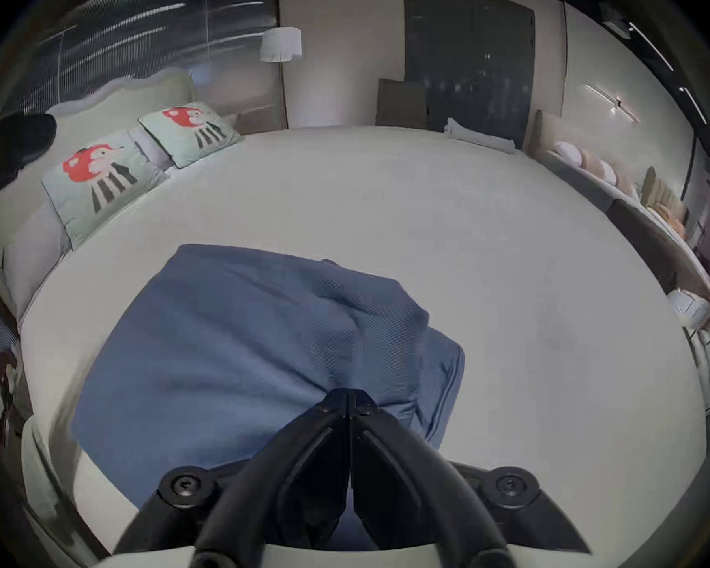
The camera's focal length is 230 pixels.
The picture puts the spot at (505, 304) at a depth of 7 inches.
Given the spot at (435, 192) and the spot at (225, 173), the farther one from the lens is the spot at (225, 173).
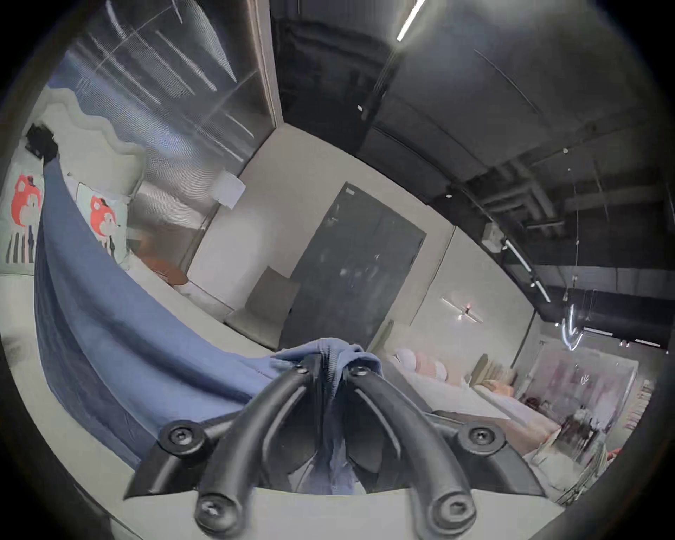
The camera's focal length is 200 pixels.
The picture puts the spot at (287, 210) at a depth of 99 inches.
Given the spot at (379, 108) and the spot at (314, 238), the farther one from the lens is the spot at (314, 238).
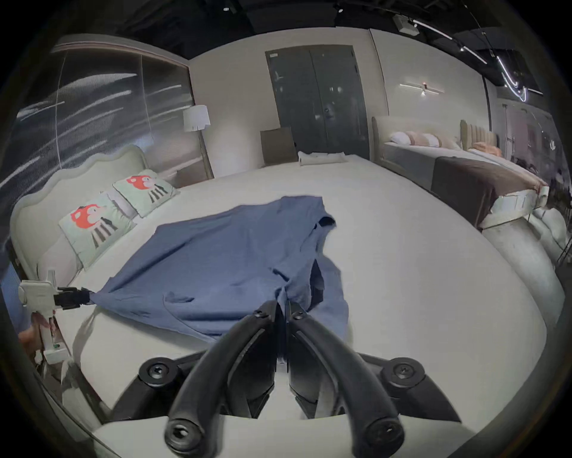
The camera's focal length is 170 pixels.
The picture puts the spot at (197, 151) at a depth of 92 inches.
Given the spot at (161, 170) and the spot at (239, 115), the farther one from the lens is the spot at (239, 115).
